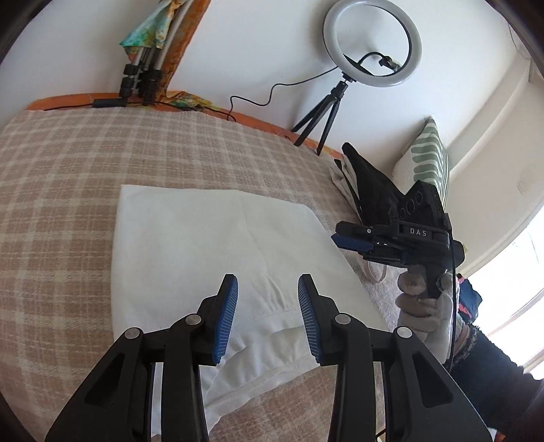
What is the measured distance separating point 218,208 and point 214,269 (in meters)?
0.069

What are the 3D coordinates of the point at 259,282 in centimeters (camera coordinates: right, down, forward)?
(-0.8, 5.2, 18.2)

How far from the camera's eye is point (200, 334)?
71 millimetres

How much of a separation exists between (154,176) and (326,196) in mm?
290

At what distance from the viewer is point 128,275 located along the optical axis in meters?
0.127

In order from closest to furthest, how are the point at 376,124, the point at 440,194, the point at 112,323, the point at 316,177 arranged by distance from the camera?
the point at 112,323 < the point at 316,177 < the point at 376,124 < the point at 440,194

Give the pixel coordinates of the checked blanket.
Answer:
(68, 190)

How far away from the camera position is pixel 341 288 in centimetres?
23.4

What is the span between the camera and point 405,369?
0.045m

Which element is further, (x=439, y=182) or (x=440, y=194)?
(x=440, y=194)

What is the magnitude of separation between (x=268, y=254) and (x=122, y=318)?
0.148 m

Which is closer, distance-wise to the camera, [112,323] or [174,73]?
[112,323]

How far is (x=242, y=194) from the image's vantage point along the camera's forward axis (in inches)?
9.53

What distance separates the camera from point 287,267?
0.212 m

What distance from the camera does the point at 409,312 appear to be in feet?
0.671

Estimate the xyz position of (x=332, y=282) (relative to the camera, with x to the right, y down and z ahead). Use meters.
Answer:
(0.076, 0.068, 0.232)

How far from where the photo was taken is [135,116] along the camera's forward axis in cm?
25.2

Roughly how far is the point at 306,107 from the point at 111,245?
529 mm
